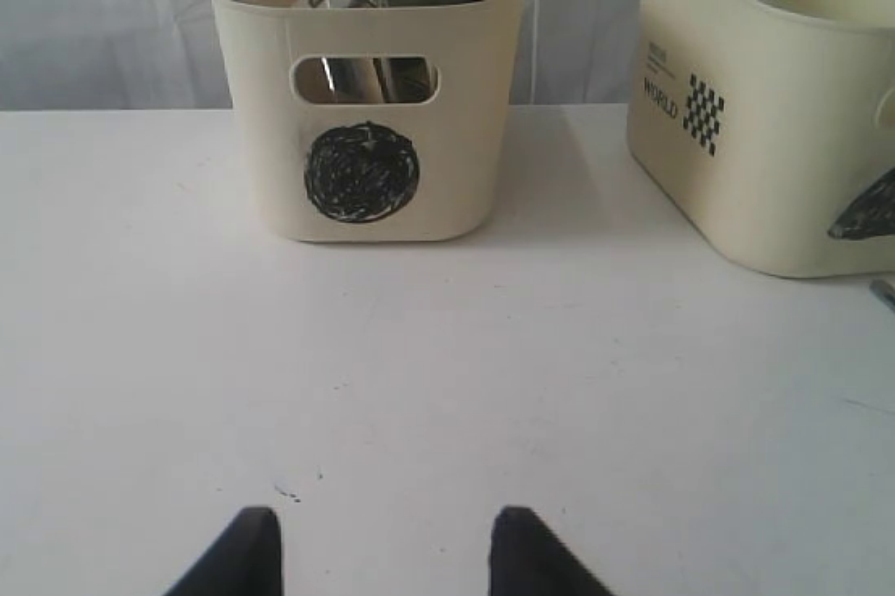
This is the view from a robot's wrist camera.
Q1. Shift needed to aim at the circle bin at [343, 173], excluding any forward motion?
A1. left by 0.021 m, up by 0.007 m

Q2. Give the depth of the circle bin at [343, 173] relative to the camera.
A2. 0.459 m

